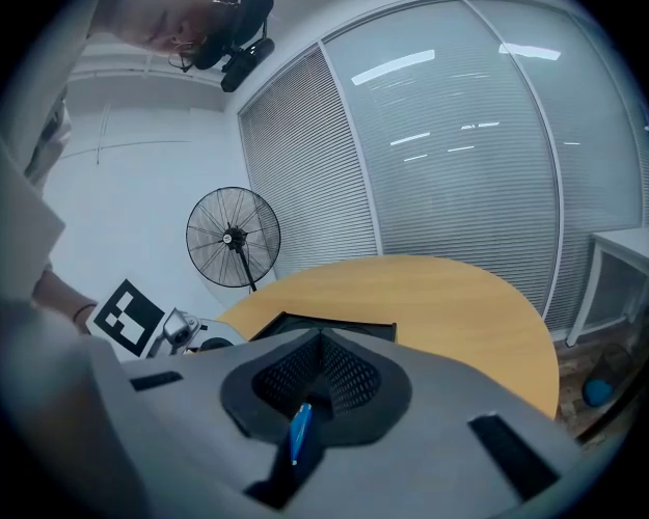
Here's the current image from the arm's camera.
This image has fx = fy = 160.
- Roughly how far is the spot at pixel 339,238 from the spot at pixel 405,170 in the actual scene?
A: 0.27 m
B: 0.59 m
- B
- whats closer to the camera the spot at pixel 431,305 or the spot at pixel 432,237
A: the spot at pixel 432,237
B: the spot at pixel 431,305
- B
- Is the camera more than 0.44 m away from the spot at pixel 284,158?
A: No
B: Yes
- B
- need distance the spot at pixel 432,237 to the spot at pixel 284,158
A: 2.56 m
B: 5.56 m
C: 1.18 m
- C
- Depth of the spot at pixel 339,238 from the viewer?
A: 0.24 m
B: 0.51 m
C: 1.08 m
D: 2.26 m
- C
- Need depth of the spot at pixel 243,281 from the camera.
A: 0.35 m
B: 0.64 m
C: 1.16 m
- C
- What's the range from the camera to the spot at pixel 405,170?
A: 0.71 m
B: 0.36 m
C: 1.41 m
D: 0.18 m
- A
